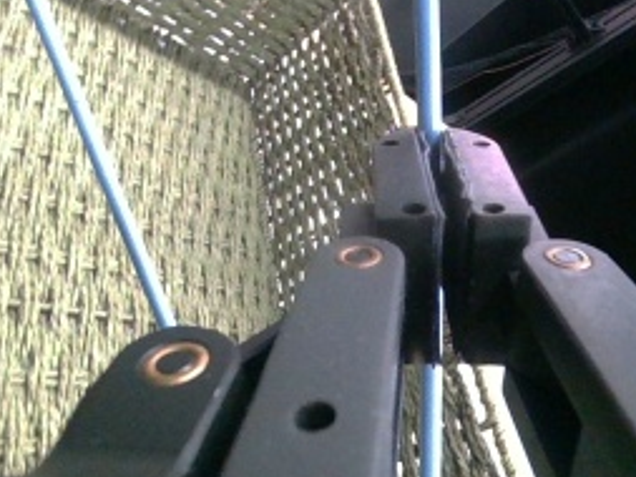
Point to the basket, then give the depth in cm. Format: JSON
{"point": [56, 305], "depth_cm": 23}

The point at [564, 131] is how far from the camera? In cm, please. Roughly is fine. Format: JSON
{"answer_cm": 143}

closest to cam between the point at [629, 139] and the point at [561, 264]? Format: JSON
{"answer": "point at [561, 264]"}

